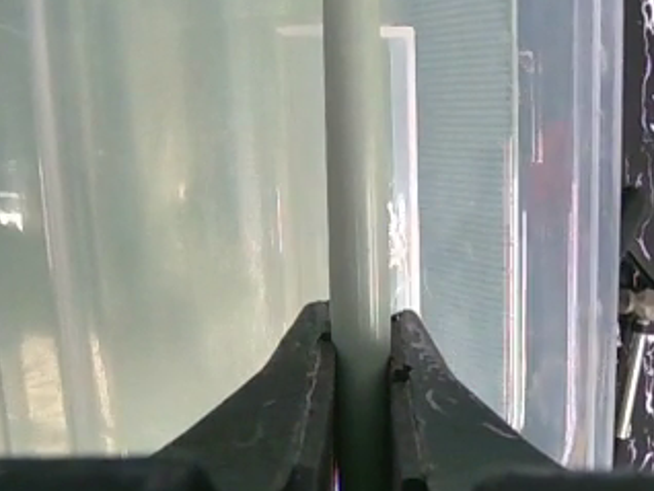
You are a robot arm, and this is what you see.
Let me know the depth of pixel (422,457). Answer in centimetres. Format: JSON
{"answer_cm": 8.1}
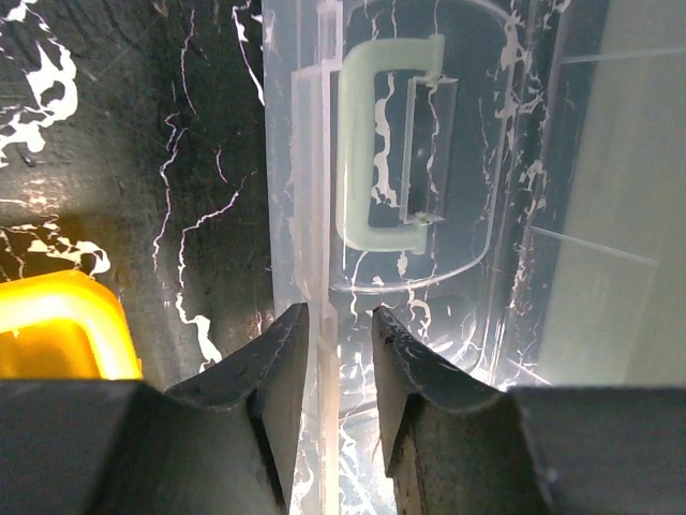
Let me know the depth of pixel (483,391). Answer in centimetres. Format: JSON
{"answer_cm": 7.8}
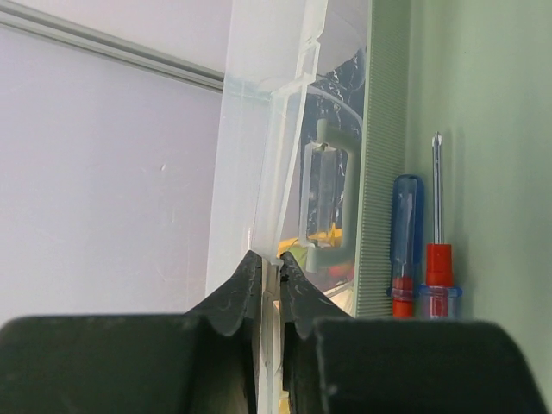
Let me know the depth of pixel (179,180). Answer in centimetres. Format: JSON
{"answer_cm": 63.2}
